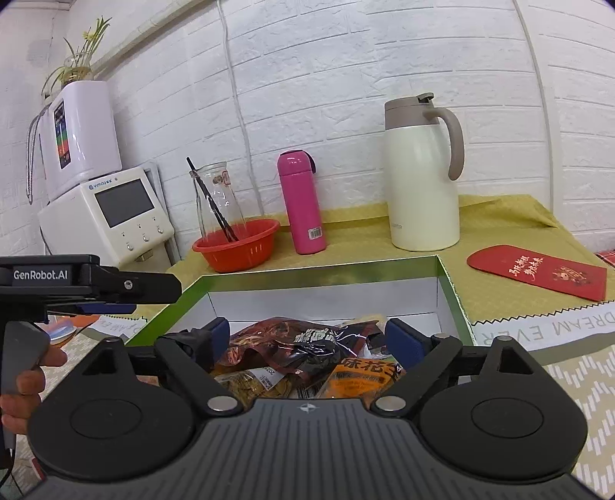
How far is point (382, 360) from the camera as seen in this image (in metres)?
0.162

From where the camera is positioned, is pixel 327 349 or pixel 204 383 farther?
pixel 327 349

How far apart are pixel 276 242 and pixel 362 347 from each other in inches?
18.09

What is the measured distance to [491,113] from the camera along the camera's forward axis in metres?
0.441

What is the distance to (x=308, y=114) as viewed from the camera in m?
0.554

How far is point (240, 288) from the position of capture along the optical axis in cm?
33.5

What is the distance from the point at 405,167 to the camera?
0.438m

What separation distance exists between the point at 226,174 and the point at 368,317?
1.292ft

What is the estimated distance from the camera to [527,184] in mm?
465

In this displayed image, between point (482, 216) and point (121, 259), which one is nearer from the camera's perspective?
point (482, 216)

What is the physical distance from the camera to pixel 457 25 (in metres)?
0.388

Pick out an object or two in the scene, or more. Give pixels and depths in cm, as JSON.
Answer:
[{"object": "green-rimmed box", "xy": [451, 294], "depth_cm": 21.2}]

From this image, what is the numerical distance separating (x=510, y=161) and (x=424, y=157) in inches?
9.36

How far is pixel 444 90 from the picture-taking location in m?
0.457

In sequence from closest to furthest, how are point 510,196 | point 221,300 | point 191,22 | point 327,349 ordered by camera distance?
point 327,349, point 221,300, point 510,196, point 191,22

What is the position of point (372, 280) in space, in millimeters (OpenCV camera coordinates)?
(65, 32, 290)

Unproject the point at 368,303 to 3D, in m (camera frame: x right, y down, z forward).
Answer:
(0.064, 0.057, 0.298)

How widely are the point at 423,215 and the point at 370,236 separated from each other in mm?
146
